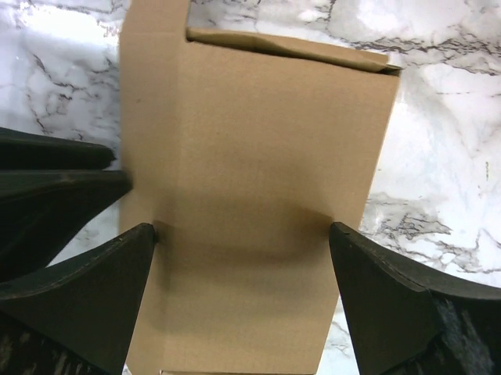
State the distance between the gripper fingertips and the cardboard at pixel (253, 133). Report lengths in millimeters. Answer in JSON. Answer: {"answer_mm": 47}
